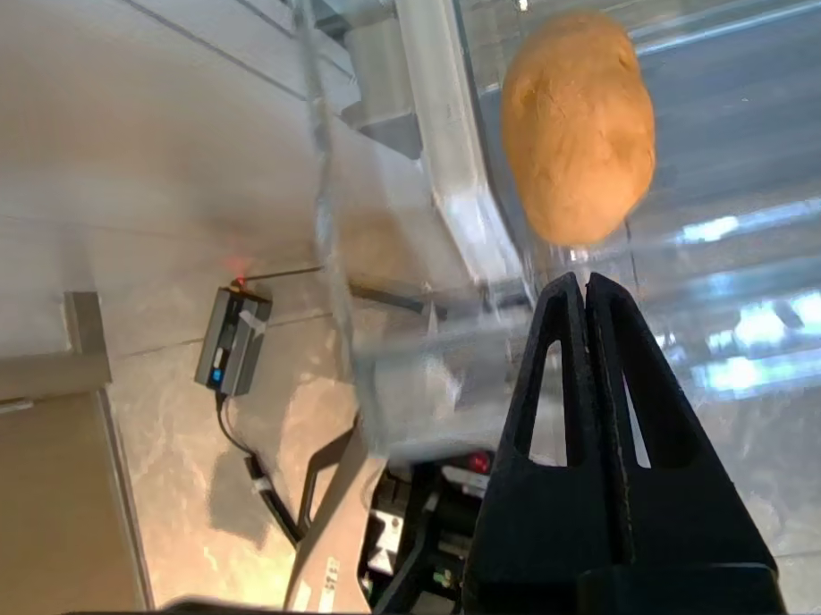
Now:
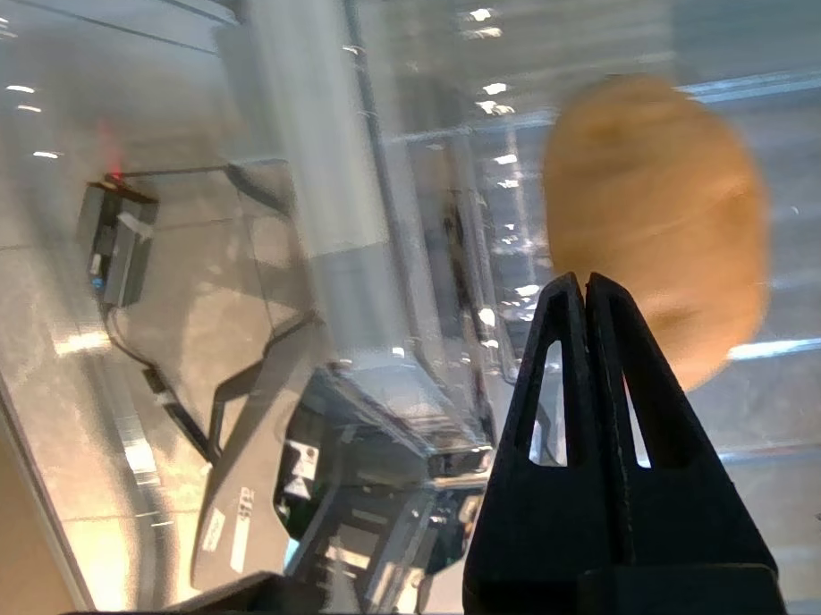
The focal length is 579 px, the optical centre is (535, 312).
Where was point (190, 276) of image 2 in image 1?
[294, 367]
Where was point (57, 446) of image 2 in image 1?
[164, 537]
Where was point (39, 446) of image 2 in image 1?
[149, 537]
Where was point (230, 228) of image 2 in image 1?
[329, 322]
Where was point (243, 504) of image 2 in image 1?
[329, 576]
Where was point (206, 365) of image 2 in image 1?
[300, 450]
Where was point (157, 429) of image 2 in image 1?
[253, 519]
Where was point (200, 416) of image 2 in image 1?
[292, 502]
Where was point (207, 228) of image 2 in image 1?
[311, 322]
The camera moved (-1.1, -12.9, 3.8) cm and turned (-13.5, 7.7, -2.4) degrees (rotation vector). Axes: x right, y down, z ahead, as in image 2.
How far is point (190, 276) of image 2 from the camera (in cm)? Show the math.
Match in image 1: (294, 367)
Lens distortion: small
Corrected for the turn = (294, 367) rotated by (13.5, -7.7, 2.4) degrees = (195, 216)
Disparity in y = 216 − 276 = -60 px
Pixels from centre = 216 − 312 = -96 px
Depth = (focal length × move down − pixels from centre × move ahead) / disparity = (579 × (-12.9) − (-96) × 3.8) / (-60) = (-7469.1 − (-364.8)) / (-60) = -7104.3 / (-60) = 118.4 cm
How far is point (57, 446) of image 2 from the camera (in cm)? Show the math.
Match in image 1: (164, 537)
Lens distortion: small
Corrected for the turn = (164, 537) rotated by (13.5, -7.7, 2.4) degrees = (64, 387)
Disparity in y = 387 − 446 = -59 px
Pixels from centre = 387 − 312 = 75 px
Depth = (focal length × move down − pixels from centre × move ahead) / disparity = (579 × (-12.9) − 75 × 3.8) / (-59) = (-7469.1 − 285) / (-59) = -7754.1 / (-59) = 131.4 cm
